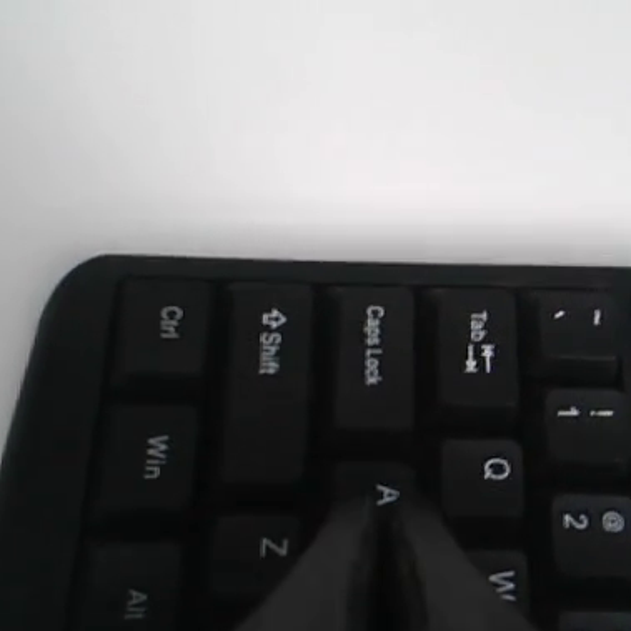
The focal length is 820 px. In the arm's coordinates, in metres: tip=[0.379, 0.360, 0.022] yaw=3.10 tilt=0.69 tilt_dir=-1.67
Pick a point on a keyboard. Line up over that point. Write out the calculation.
Keyboard: pixel (173, 417)
Spot straight below the gripper: (367, 606)
Gap right in the image ≈ -0.035 m
Gap up in the image ≈ 0.030 m
Image right, in the arm's axes = (cos(yaw), sin(yaw)) = (cos(3.10), sin(3.10)) = (-0.999, 0.042)
Image up, in the arm's axes = (-sin(yaw), cos(yaw)) = (-0.042, -0.999)
Move = gap right × image right + gap up × image up = -0.035 × (-0.999, 0.042) + 0.030 × (-0.042, -0.999) = (0.034, -0.031) m
Goal = tip + move = (0.379, 0.360) + (0.034, -0.031) = (0.413, 0.329) m
Length of the move = √(0.034² + (-0.031)²) = 0.046 m
Lined up already (within 0.02 m)? 0.046 ≥ 0.02, so no
